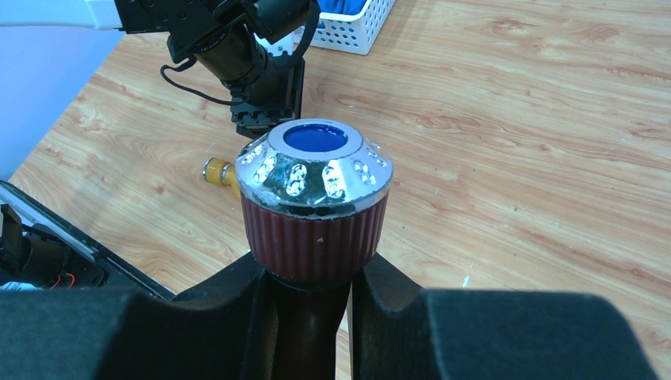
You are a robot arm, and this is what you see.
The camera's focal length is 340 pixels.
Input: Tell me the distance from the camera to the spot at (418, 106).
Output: About 48.1 cm from the camera.
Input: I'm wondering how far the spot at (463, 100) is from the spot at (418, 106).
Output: 6.0 cm or so.
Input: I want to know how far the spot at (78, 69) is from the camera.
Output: Looks like 71.0 cm.
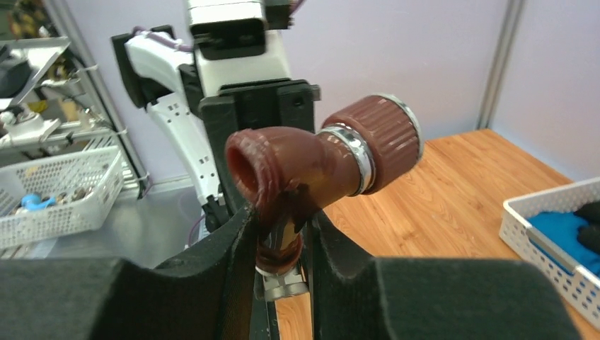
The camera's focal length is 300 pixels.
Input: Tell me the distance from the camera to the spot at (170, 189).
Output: About 82.5 cm from the camera.
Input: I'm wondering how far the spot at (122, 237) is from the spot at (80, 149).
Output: 51.0 cm or so.
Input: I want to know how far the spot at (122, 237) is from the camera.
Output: Looks like 68.8 cm.
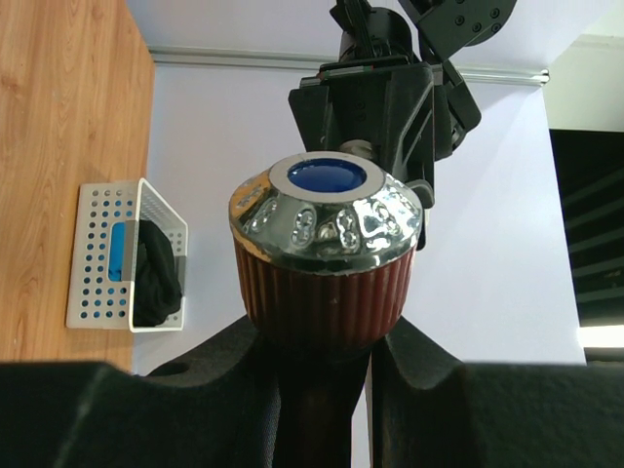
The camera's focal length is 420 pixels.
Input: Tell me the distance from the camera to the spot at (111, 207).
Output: About 58.3 cm from the camera.
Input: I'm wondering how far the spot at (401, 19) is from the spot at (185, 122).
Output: 71.8 cm or so.
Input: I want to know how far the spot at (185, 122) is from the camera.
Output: Looks like 93.0 cm.
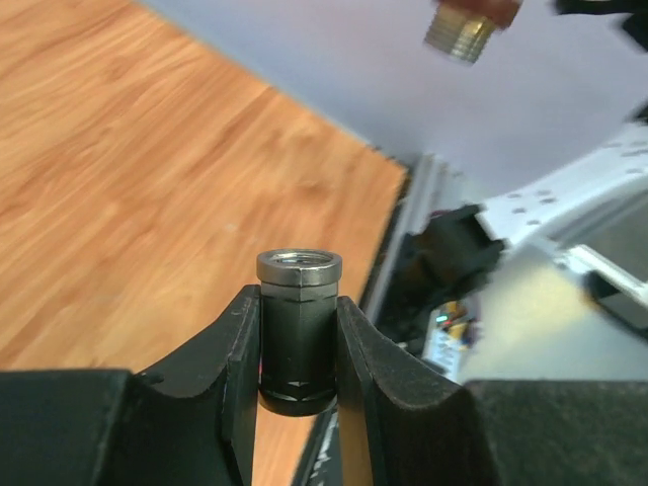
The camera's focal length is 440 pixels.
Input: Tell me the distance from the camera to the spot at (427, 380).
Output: About 7.8 cm from the camera.
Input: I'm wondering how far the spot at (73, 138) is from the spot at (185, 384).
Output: 51.8 cm or so.
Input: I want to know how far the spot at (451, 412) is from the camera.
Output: Looks like 4.2 cm.
